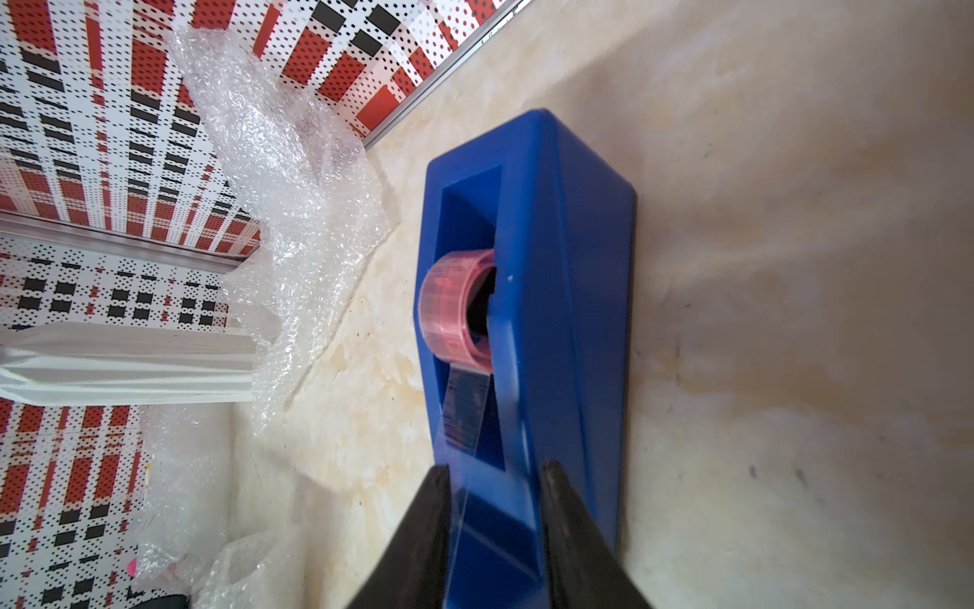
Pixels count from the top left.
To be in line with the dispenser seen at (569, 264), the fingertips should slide 2.4 cm to the right.
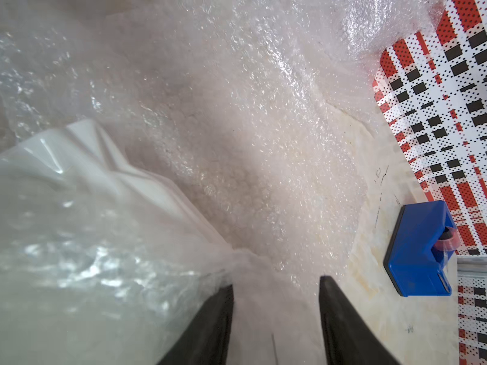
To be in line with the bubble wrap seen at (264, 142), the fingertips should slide 1.2 cm to the left.
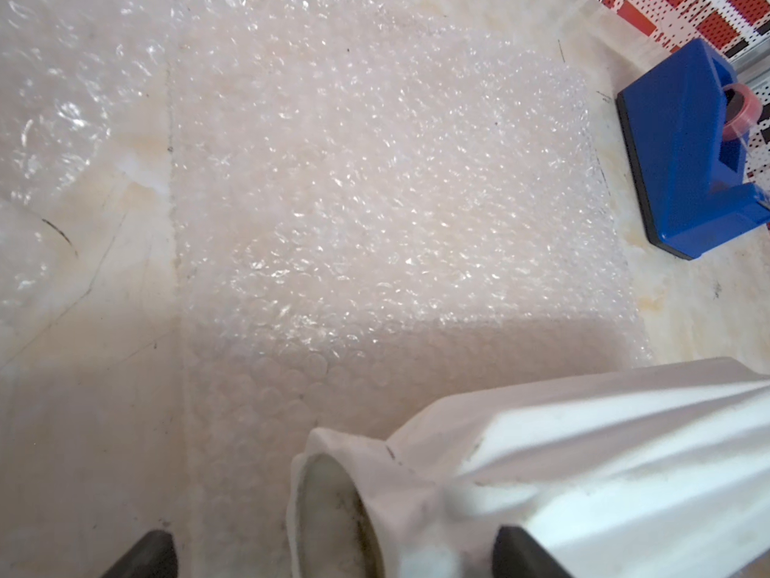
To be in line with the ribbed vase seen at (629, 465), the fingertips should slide 9.0 cm to the right.
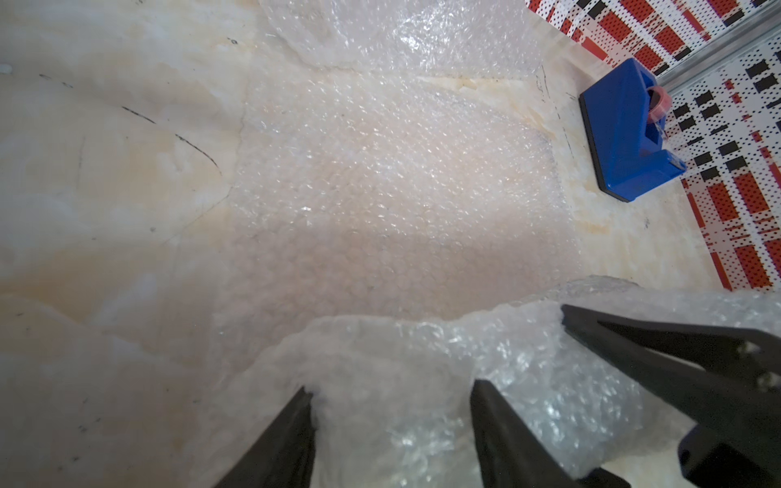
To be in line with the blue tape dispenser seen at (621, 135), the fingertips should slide 27.5 cm to the right.
